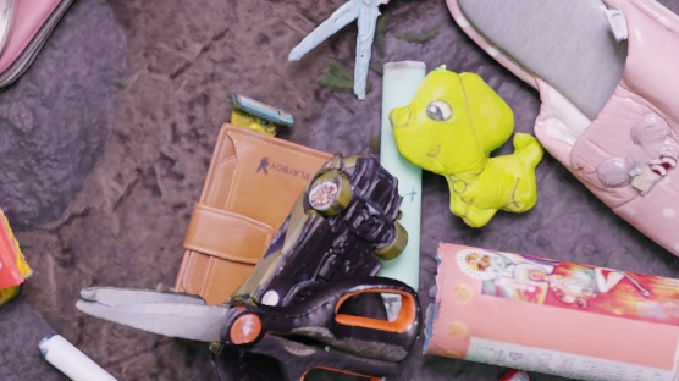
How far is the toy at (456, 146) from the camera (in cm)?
67.6
